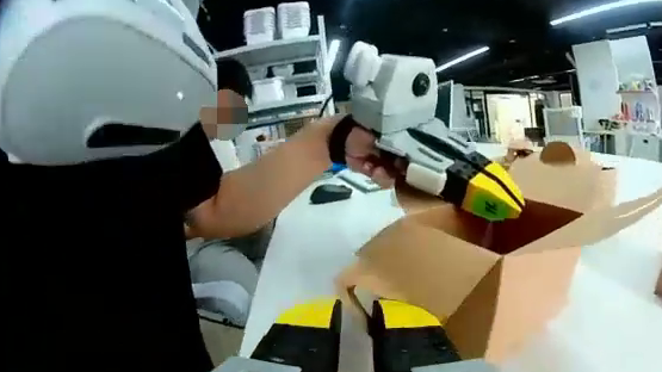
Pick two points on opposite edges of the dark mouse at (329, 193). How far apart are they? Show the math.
Actual size ~ 9.4 cm
Endpoints: (311, 193), (351, 193)
Size in the image = 351 - 311 = 40 px
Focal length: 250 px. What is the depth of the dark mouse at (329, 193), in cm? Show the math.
Depth = focal length * actual size / size in the image = 250 * 9.4 / 40 = 58.8 cm
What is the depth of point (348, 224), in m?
0.421
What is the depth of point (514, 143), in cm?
32.4
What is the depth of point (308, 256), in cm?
31.9
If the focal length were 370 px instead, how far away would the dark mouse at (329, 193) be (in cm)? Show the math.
Depth = focal length * actual size / size in the image = 370 * 9.4 / 40 = 87.0 cm
